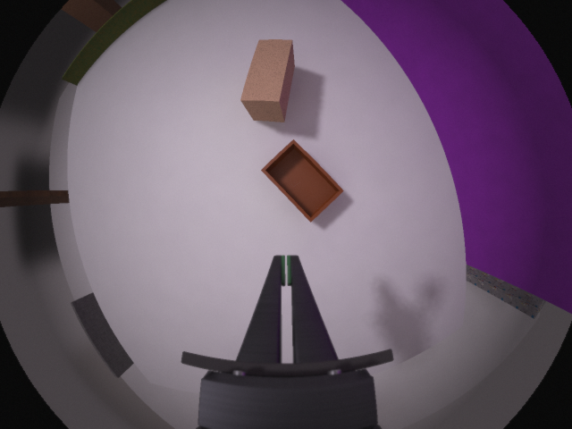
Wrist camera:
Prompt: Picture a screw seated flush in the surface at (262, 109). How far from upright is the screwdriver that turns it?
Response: Approximately 90°.

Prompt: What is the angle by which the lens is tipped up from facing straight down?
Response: Approximately 6°.

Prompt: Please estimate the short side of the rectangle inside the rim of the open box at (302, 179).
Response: Approximately 5.4 cm.

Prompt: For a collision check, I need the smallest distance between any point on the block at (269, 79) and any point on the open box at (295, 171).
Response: Approximately 4.3 cm.

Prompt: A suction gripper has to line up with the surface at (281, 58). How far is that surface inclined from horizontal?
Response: Approximately 0°.

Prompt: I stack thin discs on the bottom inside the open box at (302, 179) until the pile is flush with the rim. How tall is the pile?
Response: Approximately 2.7 cm.

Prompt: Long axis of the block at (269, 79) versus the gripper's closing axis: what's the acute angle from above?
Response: Approximately 81°.

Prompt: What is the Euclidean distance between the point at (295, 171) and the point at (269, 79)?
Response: Approximately 14.0 cm.

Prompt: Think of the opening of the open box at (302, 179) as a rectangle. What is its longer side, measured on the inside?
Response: Approximately 9.1 cm.

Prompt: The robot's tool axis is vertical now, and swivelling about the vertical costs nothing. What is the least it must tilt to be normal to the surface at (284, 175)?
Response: Approximately 0°.

